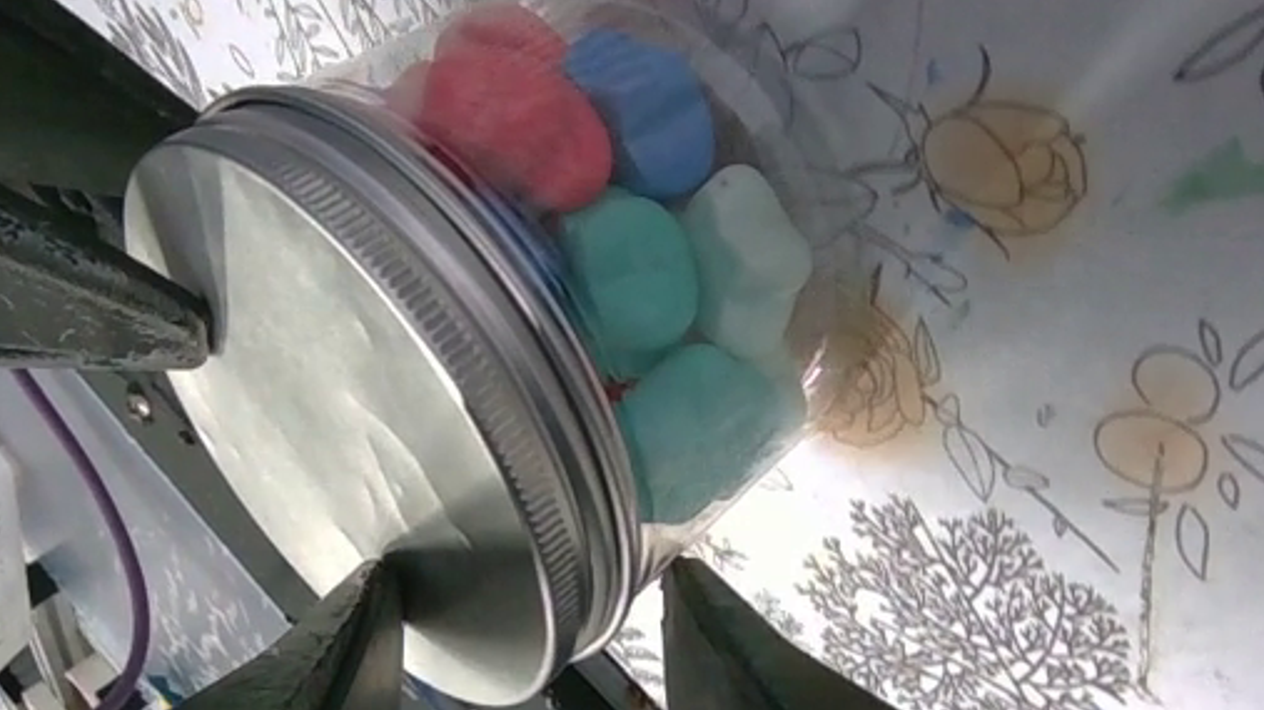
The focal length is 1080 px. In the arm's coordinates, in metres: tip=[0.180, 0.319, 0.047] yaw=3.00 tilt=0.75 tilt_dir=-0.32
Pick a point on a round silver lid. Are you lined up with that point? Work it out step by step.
Round silver lid: pixel (395, 404)
Where the gripper would land if lowered vertically: (535, 575)
Error right in the picture ~ -0.006 m
Error up in the picture ~ 0.039 m
Picture right, in the arm's axes = (cos(yaw), sin(yaw)) = (cos(3.00), sin(3.00)) = (-0.990, 0.141)
Picture up, in the arm's axes = (-sin(yaw), cos(yaw)) = (-0.141, -0.990)
Move = error right * picture right + error up * picture up = -0.006 * (-0.990, 0.141) + 0.039 * (-0.141, -0.990) = (0.000, -0.039) m
Goal = tip + move = (0.180, 0.319) + (0.000, -0.039) = (0.180, 0.280) m
Length of the move = sqrt(0.000**2 + (-0.039)**2) = 0.039 m
Lined up (within 0.02 m)? 0.039 >= 0.02, so no
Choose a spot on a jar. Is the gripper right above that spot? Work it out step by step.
Jar: pixel (489, 232)
Where the gripper would land if lowered vertically: (535, 575)
Error right in the picture ~ -0.003 m
Error up in the picture ~ 0.055 m
Picture right, in the arm's axes = (cos(yaw), sin(yaw)) = (cos(3.00), sin(3.00)) = (-0.990, 0.141)
Picture up, in the arm's axes = (-sin(yaw), cos(yaw)) = (-0.141, -0.990)
Move = error right * picture right + error up * picture up = -0.003 * (-0.990, 0.141) + 0.055 * (-0.141, -0.990) = (-0.005, -0.055) m
Goal = tip + move = (0.180, 0.319) + (-0.005, -0.055) = (0.175, 0.264) m
Length of the move = sqrt((-0.005)**2 + (-0.055)**2) = 0.055 m
Lined up (within 0.02 m)? 0.055 >= 0.02, so no
